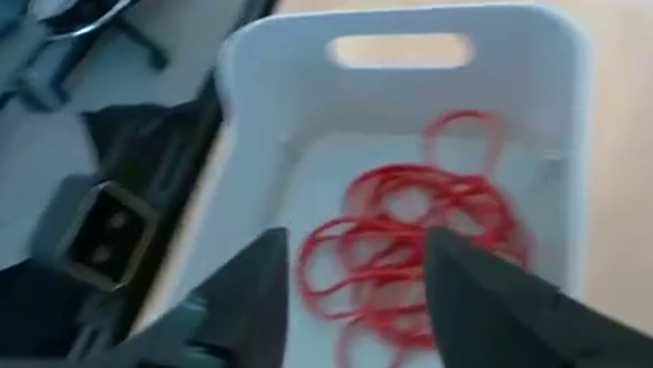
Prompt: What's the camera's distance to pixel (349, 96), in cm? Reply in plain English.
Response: Seen from the camera, pixel (349, 96) lies at a depth of 24.8 centimeters.

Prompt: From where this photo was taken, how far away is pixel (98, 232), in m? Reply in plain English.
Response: From the viewpoint of this photo, pixel (98, 232) is 0.242 meters away.

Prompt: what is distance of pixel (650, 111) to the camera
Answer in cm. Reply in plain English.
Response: Pixel (650, 111) appears at a camera distance of 23.0 centimeters.

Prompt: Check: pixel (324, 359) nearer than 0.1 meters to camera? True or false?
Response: False

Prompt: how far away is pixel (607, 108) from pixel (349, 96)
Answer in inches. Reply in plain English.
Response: As the crow flies, pixel (349, 96) to pixel (607, 108) is 4.6 inches.

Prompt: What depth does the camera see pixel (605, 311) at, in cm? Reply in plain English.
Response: In this image, the depth of pixel (605, 311) is roughly 20.0 centimeters.

